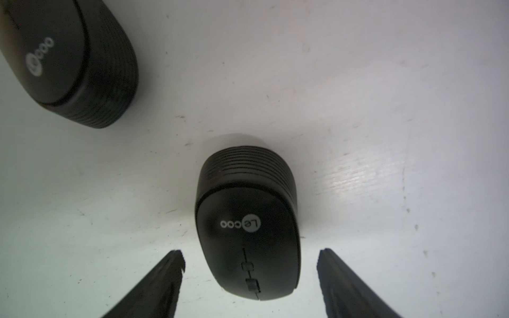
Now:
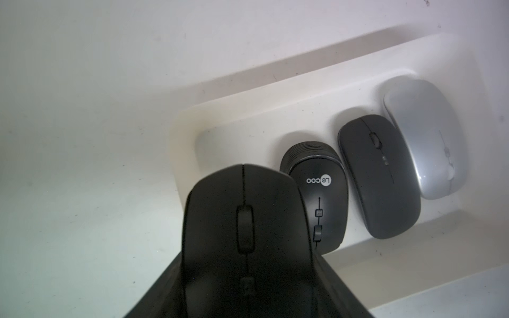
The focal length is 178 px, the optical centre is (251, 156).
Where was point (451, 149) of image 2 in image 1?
out of view
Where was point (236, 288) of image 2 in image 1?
moved
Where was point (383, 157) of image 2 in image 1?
out of view
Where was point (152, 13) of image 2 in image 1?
out of view
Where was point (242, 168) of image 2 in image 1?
moved
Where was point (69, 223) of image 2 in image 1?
out of view
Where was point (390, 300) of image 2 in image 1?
out of view
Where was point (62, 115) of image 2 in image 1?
out of view
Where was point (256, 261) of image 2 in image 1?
moved
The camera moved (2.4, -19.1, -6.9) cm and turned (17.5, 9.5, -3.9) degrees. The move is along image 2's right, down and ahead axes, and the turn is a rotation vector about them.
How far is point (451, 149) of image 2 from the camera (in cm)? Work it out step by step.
Same point in image 1: out of view, so can't triangulate
Estimated depth ~ 17.2 cm
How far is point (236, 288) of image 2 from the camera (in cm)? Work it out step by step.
Same point in image 1: it moved, so can't triangulate
Estimated depth ~ 7.1 cm
